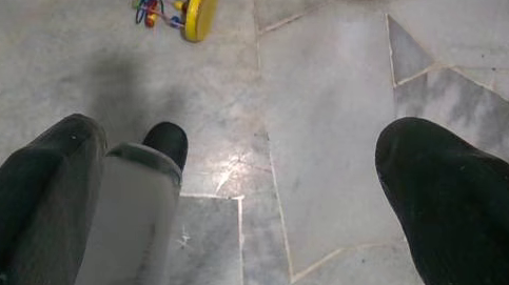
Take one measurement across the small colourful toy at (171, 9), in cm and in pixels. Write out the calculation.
Physical span ~ 12.6 cm
Edge pixels: (132, 7), (214, 12)
Span in the image = sqrt((214 - 132)**2 + (12 - 7)**2) = 82 px
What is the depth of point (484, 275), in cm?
6.5
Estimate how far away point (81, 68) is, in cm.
65.3
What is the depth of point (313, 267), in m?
0.647
